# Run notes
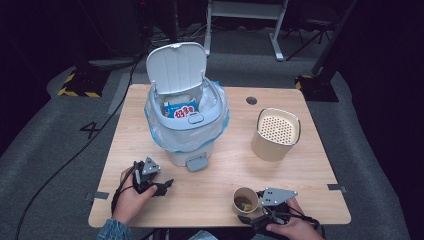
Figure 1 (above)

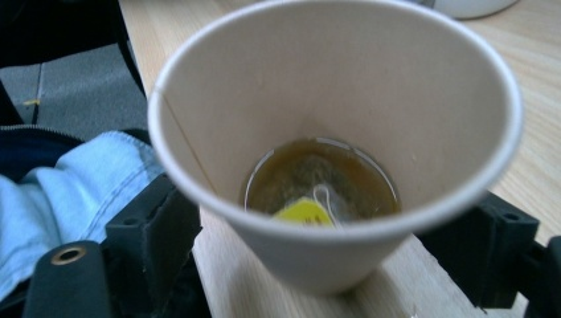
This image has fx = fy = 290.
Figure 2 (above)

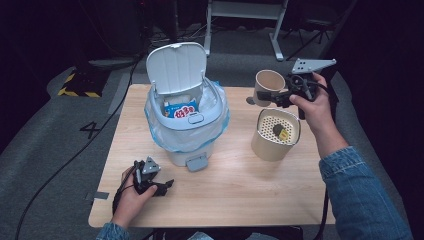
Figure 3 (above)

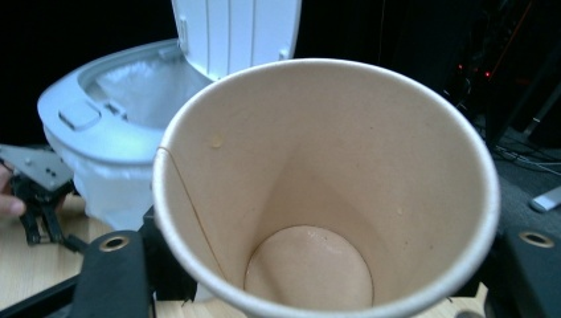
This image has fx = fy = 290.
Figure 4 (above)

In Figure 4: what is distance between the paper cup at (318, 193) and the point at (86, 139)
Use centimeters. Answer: 16
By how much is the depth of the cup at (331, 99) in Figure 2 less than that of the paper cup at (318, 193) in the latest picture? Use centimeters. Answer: 4
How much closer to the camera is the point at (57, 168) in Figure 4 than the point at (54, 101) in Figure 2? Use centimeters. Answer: 98
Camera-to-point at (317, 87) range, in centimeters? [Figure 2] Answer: 10
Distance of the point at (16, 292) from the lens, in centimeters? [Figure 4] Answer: 35
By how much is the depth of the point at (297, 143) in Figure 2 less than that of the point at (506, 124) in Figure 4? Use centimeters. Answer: 125
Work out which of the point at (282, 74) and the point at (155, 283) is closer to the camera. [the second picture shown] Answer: point at (155, 283)
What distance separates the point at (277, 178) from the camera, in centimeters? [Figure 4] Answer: 14
